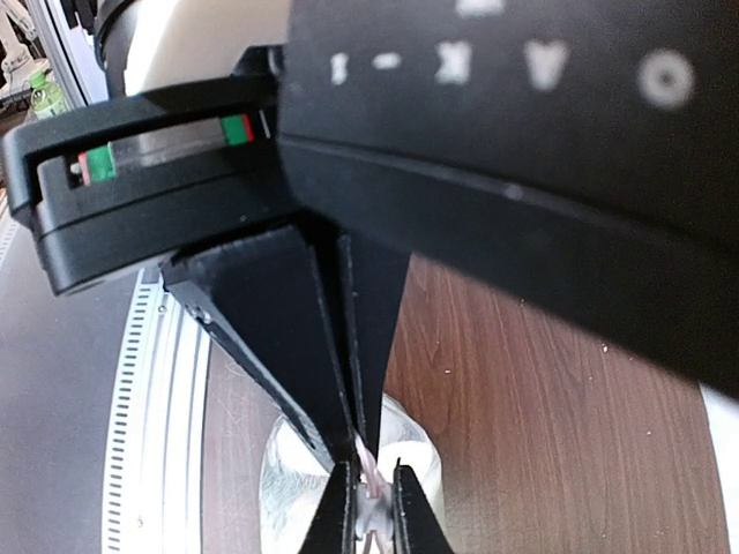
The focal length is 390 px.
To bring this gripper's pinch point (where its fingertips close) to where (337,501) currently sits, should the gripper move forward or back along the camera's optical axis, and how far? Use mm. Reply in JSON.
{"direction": "back", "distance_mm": 19}

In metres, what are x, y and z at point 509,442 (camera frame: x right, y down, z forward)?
(0.156, 0.195, 0.407)

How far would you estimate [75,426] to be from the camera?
14.52 inches

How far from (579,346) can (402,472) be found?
479 mm

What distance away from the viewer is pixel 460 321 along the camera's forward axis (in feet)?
1.604

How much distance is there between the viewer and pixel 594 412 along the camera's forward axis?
1.402 ft

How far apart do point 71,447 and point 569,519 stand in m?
0.611

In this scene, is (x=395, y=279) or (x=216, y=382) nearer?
(x=395, y=279)

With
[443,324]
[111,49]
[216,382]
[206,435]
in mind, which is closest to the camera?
[111,49]

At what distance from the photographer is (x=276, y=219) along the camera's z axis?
0.210 ft

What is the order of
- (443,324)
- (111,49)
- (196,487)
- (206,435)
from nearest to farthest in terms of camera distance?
1. (111,49)
2. (196,487)
3. (206,435)
4. (443,324)

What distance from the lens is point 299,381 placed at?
0.246ft

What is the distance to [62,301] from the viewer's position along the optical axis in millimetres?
457

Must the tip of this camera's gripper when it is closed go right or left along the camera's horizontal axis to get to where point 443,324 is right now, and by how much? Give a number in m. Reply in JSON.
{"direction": "right", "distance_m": 0.085}

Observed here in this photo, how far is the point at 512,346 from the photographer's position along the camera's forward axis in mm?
474

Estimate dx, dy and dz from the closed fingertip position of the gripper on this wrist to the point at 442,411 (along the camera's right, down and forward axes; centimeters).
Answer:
(7.6, 10.2, 33.3)

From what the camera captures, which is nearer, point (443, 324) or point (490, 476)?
point (490, 476)

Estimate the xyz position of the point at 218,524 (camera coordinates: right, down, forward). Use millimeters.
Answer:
(-167, 268, 338)

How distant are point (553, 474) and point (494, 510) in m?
0.084

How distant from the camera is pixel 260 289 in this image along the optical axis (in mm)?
64

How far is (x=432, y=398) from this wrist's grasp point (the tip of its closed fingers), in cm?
35.8

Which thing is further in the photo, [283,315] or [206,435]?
[206,435]

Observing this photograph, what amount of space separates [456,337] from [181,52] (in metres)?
0.463

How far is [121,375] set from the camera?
1.358 ft

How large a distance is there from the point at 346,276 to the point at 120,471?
0.463 meters

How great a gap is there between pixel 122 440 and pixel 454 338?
0.428 m

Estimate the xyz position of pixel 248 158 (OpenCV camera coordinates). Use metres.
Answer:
(-0.021, -0.019, 0.060)
